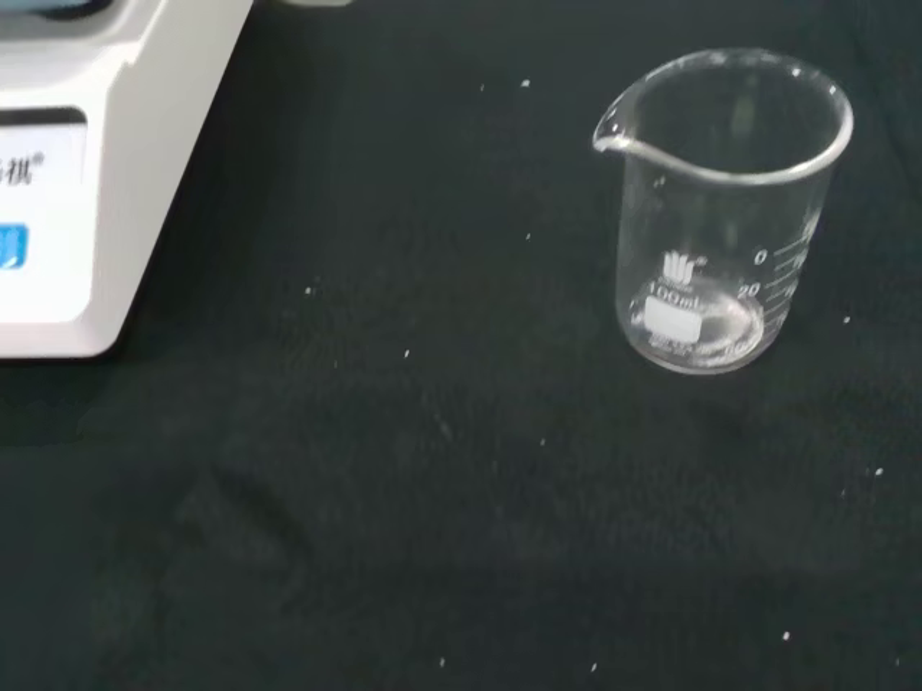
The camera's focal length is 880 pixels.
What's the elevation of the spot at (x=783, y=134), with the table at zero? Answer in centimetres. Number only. 6
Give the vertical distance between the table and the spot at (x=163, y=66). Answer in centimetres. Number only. 4
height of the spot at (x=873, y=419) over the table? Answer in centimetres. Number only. 0
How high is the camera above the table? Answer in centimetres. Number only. 21
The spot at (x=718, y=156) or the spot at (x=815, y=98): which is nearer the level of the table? spot at (x=718, y=156)
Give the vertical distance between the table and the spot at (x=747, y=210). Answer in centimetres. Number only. 7
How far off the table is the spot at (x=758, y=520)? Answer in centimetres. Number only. 0
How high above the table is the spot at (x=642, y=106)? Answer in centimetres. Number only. 7
